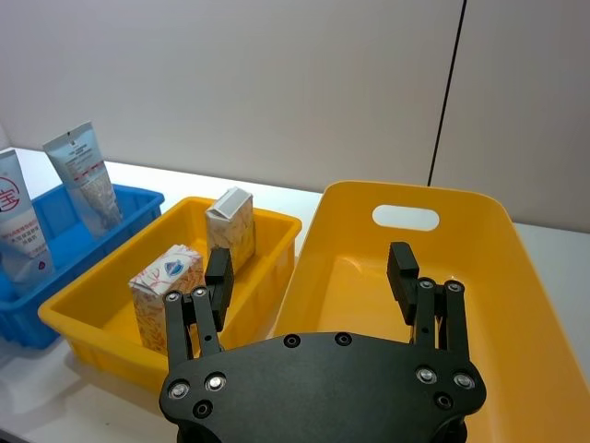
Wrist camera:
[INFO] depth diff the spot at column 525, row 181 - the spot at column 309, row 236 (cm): 18.2
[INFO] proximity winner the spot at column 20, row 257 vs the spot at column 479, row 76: spot at column 20, row 257
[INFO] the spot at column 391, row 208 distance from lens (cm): 63.6
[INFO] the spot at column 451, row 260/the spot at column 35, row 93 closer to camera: spot at column 451, row 260
